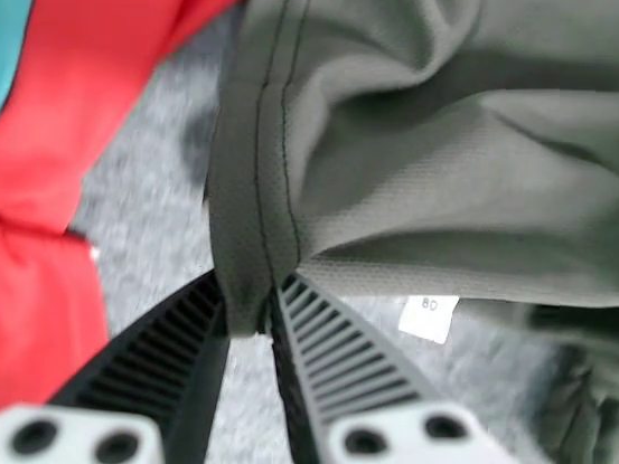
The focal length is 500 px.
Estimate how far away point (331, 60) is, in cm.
15.8
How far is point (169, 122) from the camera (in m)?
0.183
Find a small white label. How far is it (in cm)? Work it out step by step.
Location: (430, 319)
Opposite edges: (402, 306), (450, 321)
Apparent size = sqrt((450 - 402)^2 + (321 - 306)^2) = 50 px
Actual size ≈ 2.1 cm
Distance = focal length * actual size / apparent size = 500 * 2.1 / 50 = 21.0 cm
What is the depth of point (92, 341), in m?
0.207
